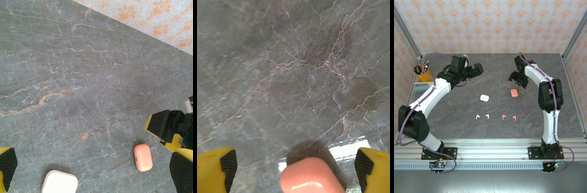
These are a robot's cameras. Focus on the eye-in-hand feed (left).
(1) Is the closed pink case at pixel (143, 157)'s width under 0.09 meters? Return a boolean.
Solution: True
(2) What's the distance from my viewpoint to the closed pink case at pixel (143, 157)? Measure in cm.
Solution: 36.4
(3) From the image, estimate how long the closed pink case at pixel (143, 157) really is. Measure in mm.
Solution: 59
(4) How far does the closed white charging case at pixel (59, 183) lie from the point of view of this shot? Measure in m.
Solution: 0.265
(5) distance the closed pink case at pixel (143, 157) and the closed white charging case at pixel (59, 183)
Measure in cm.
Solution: 20.0
